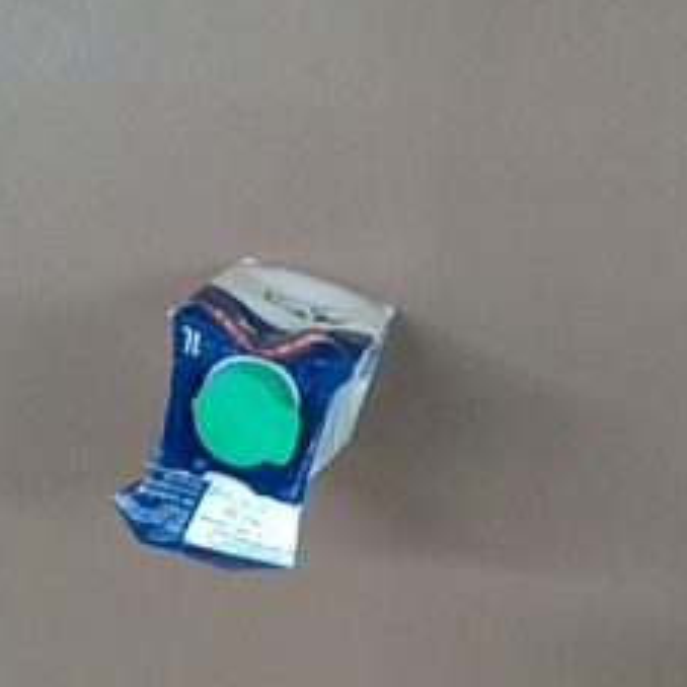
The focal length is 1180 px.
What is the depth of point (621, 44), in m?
0.536
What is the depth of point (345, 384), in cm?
38.2
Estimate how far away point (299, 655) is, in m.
0.586
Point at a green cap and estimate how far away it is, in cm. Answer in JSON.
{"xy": [247, 402], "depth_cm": 36.1}
